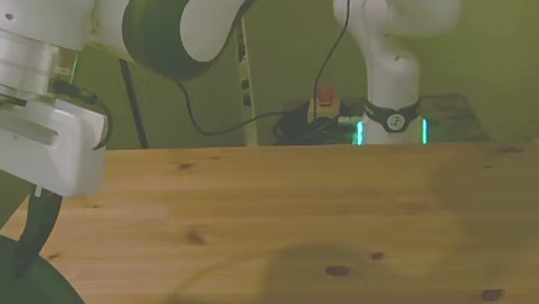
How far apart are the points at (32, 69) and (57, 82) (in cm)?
2.5
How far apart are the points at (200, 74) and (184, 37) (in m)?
0.051
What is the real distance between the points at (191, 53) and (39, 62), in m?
0.131
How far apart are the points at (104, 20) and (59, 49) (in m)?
0.055
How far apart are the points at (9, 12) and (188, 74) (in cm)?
15.6
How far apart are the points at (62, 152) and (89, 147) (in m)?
0.023
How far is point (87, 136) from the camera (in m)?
0.491
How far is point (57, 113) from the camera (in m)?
0.488
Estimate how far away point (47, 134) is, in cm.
49.7
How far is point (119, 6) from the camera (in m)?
0.510
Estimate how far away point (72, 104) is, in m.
0.500
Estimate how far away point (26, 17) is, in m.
0.475
